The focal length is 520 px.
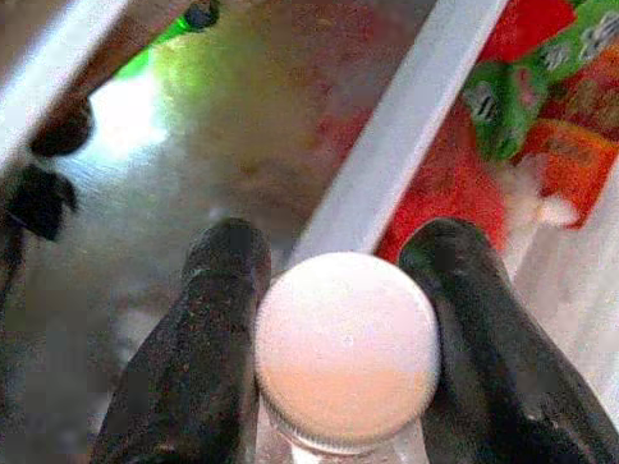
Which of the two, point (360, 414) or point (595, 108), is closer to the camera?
point (360, 414)

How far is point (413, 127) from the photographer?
0.812ft

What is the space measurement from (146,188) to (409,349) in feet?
1.083

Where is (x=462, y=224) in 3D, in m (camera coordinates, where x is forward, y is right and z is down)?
(0.094, 0.027, -0.001)

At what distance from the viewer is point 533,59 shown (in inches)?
14.44

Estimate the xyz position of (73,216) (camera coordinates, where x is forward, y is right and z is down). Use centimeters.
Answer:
(38.4, -17.6, -1.2)

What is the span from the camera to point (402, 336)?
0.075m

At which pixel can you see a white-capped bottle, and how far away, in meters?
(345, 352), 0.074 meters

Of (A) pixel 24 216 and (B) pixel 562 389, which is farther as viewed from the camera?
(A) pixel 24 216

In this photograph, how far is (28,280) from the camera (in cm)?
37.9

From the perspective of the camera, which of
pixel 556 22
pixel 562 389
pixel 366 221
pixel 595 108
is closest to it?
pixel 562 389

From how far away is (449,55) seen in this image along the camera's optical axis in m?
0.255

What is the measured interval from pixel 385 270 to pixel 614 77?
41.6 cm

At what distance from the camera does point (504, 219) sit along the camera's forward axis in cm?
36.5

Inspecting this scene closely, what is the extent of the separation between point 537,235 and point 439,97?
190 mm

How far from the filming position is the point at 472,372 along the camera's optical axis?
6.7cm

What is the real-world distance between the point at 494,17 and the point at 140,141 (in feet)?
0.847

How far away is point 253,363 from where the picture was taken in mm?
72
